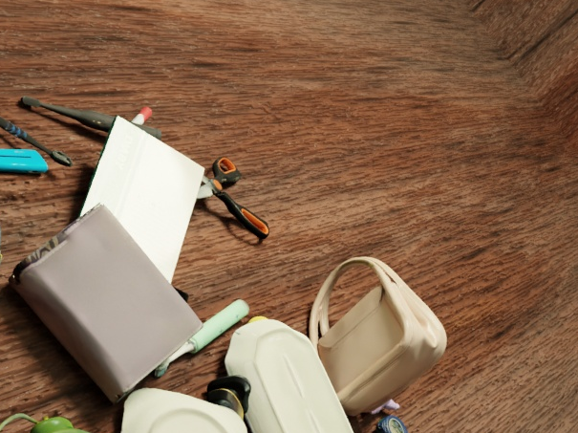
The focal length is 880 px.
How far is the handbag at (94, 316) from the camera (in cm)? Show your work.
Edge pixels: (50, 239), (157, 367)
Actual size across the line of sight ≈ 19.9 cm
Size in pixels = √((157 - 50)² + (367 - 239)²) = 167 px
Distance = focal length × actual size / size in pixels = 880 × 19.9 / 167 = 104.9 cm
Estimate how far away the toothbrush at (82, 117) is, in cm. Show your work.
Edge pixels: (19, 101), (161, 136)
Actual size across the line of sight ≈ 20.9 cm
Size in pixels = √((161 - 19)² + (136 - 101)²) = 146 px
Distance = focal length × actual size / size in pixels = 880 × 20.9 / 146 = 126.0 cm
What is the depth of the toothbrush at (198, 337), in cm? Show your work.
Edge pixels: (153, 372), (247, 303)
Actual size across the line of sight ≈ 15.8 cm
Size in pixels = √((247 - 153)² + (372 - 303)²) = 117 px
Distance = focal length × actual size / size in pixels = 880 × 15.8 / 117 = 118.8 cm
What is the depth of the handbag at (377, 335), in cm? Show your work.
Edge pixels: (330, 272), (412, 383)
Actual size across the line of sight ≈ 20.4 cm
Size in pixels = √((412 - 330)² + (383 - 272)²) = 138 px
Distance = focal length × actual size / size in pixels = 880 × 20.4 / 138 = 130.1 cm
